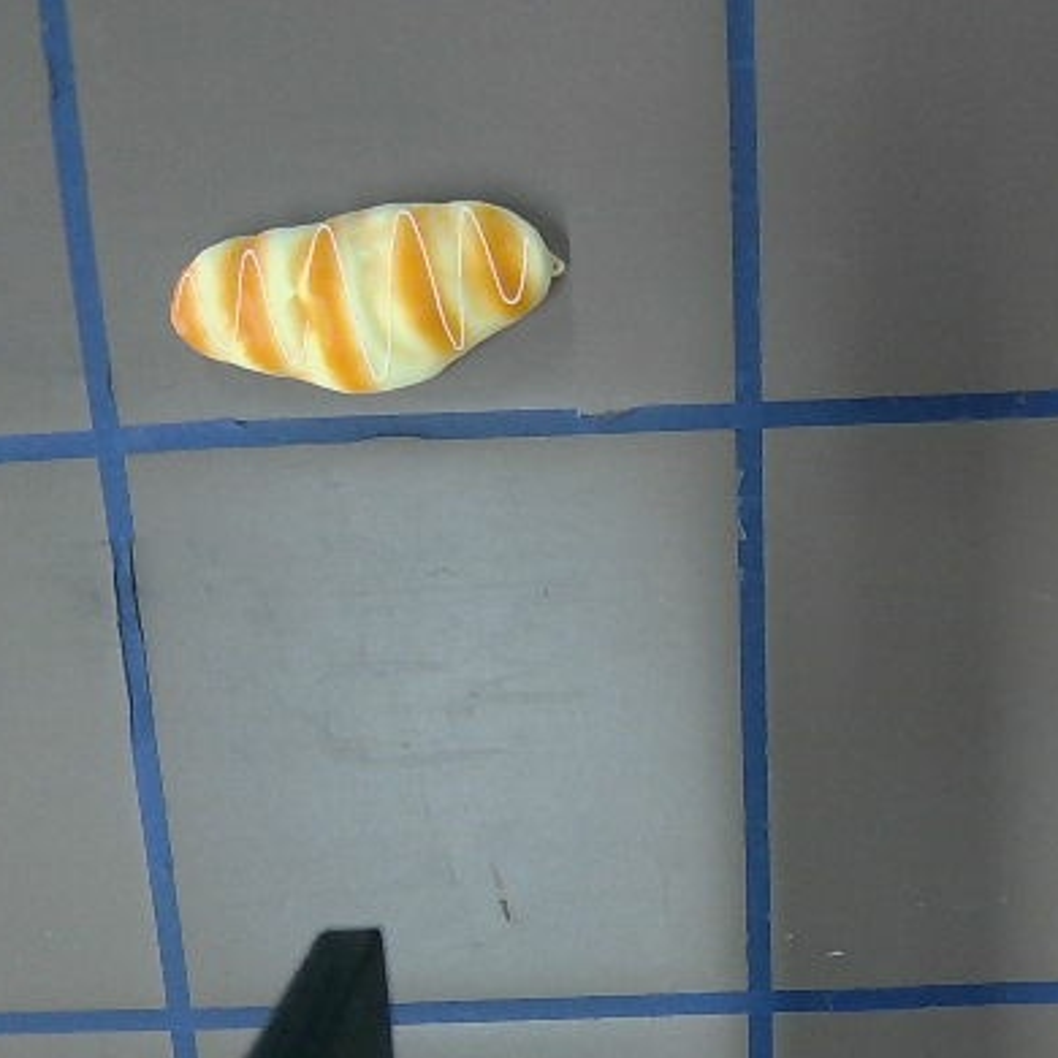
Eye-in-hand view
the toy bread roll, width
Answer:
roughly 6.0 centimeters
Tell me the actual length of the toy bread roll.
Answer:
roughly 13.5 centimeters
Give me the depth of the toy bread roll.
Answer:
roughly 43.0 centimeters
